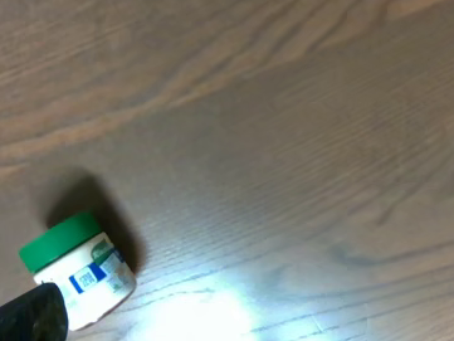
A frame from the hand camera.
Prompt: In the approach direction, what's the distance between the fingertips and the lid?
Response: About 217 mm along the axis.

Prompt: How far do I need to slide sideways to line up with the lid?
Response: 157 mm to the left to line up with the lid.

